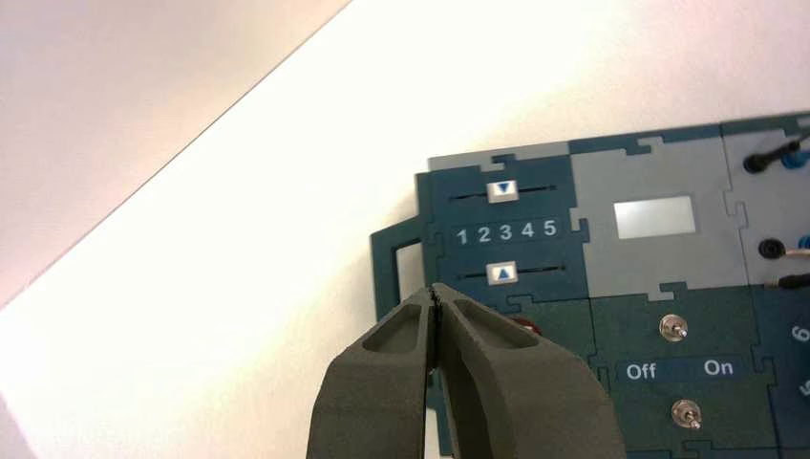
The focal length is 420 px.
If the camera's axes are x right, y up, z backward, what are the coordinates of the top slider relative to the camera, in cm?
(6.8, 2.8, -28.6)
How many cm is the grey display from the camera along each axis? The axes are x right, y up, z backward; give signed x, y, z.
(16.7, 1.0, -27.6)
